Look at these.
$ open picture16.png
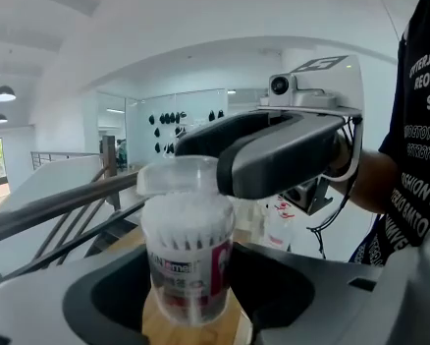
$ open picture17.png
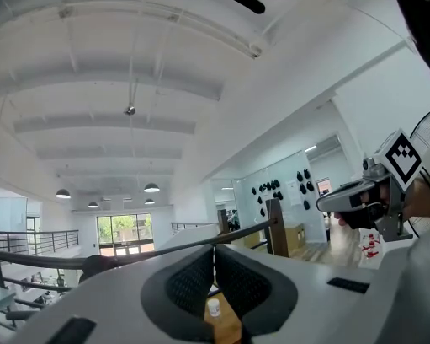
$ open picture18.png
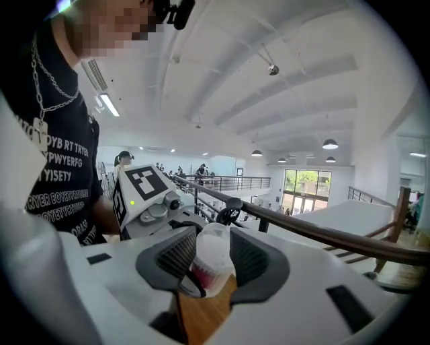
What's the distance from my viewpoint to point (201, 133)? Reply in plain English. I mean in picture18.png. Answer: Point (201, 133) appears at a camera distance of 4.55m.
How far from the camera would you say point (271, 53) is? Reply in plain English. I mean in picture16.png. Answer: The camera is separated from point (271, 53) by 2.56m.
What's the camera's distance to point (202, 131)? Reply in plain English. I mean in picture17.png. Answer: In camera coordinates, point (202, 131) has a depth of 3.26m.
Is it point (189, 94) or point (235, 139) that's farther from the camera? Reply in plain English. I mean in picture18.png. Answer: Ranking point (189, 94) and point (235, 139) by depth, the farther comes out as point (235, 139).
